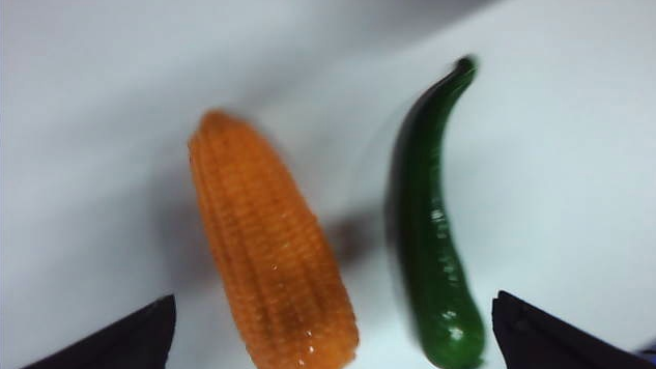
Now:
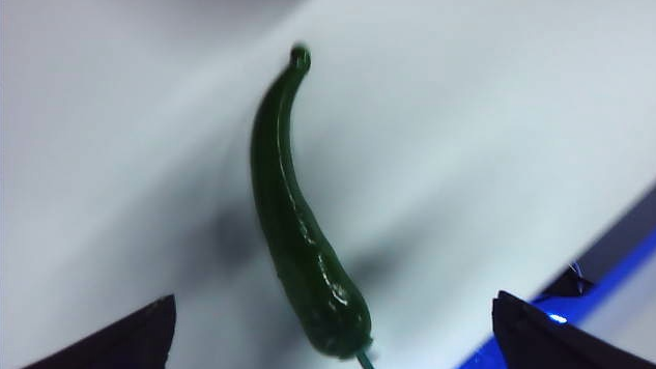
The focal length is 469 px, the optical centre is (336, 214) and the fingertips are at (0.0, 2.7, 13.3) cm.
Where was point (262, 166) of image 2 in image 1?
[416, 167]
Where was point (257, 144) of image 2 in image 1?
[412, 143]
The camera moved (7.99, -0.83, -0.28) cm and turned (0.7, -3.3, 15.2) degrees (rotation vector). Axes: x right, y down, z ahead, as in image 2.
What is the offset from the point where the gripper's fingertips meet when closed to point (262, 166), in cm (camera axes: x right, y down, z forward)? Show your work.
Same point in image 1: (416, 167)
Lens distortion: small
With the camera's turn undone = (416, 167) rotated by (-0.7, 3.3, -15.2) degrees = (429, 149)
Disparity in x = 429 - 262 = 167 px
Pixels from centre = 429 - 336 = 93 px
Depth = (focal length * move right - pixels from centre * move ahead) / disparity = (469 * 7.99 - 93 * (-0.28)) / 167 = (3747.31 - (-26.04)) / 167 = 3773.35 / 167 = 22.6 cm
Right of the camera = (x - centre x) * depth / focal length = (262 - 336) * 22.6 / 469 = -3.6 cm
Down from the camera = (y - centre y) * depth / focal length = (166 - 214) * 22.6 / 469 = -2.3 cm
Offset = (right, down, depth) - fingertips = (-3.6, -2.3, 22.6) - (0.0, 2.7, 13.3) = (-3.6, -5.0, 9.3) cm
Between the fingers? no
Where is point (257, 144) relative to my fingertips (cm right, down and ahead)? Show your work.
Same point in image 1: (412, 143)
Lens distortion: small
With the camera's turn undone = (412, 143) rotated by (-0.7, 3.3, -15.2) degrees = (419, 127)
Disparity in x = 419 - 257 = 162 px
Pixels from centre = 419 - 336 = 83 px
Depth = (focal length * move right - pixels from centre * move ahead) / disparity = (469 * 7.99 - 83 * (-0.28)) / 162 = (3747.31 - (-23.24)) / 162 = 3770.55 / 162 = 23.3 cm
Right of the camera = (x - centre x) * depth / focal length = (257 - 336) * 23.3 / 469 = -3.9 cm
Down from the camera = (y - centre y) * depth / focal length = (144 - 214) * 23.3 / 469 = -3.5 cm
Offset = (right, down, depth) - fingertips = (-3.9, -3.5, 23.3) - (0.0, 2.7, 13.3) = (-3.9, -6.2, 10.0) cm
Between the fingers? no
